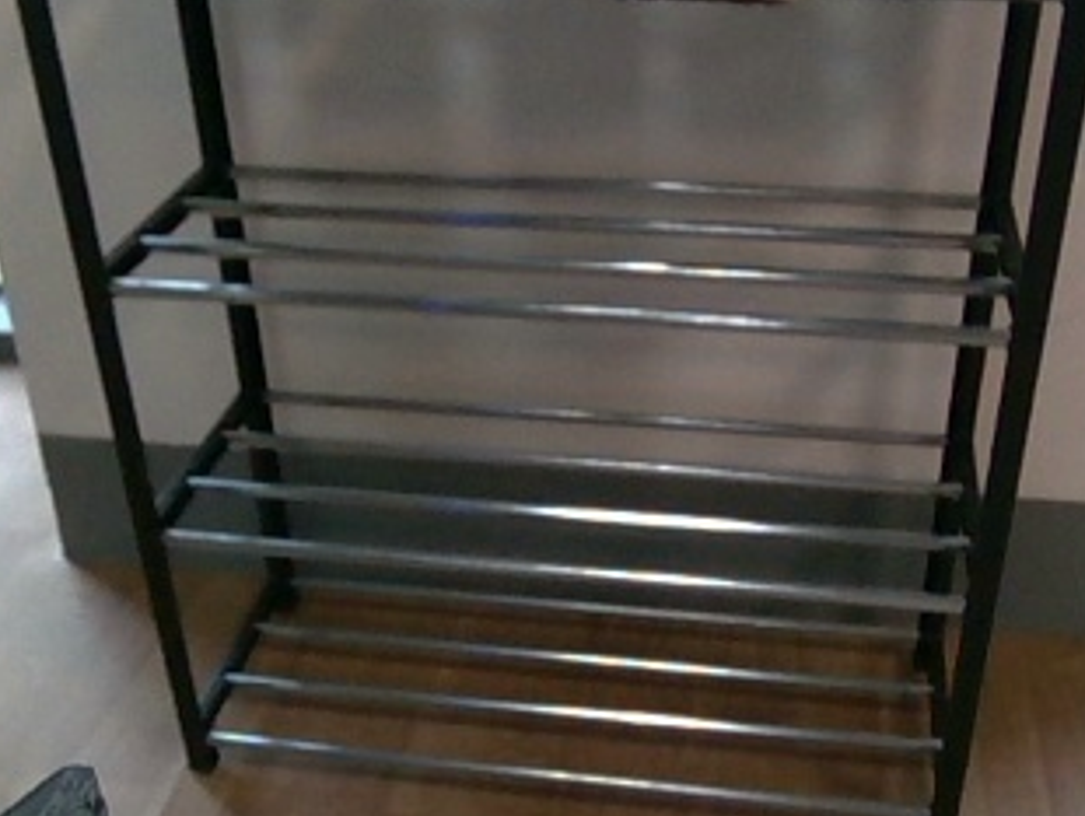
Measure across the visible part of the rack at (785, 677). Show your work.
Real size ≈ 54.0 cm
Opposite edges: (87, 316), (1049, 313)
Size in the image = √((1049 - 87)² + (316 - 313)²) = 962 px
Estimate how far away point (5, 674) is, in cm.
109.8
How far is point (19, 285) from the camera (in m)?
1.050
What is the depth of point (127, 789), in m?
0.985
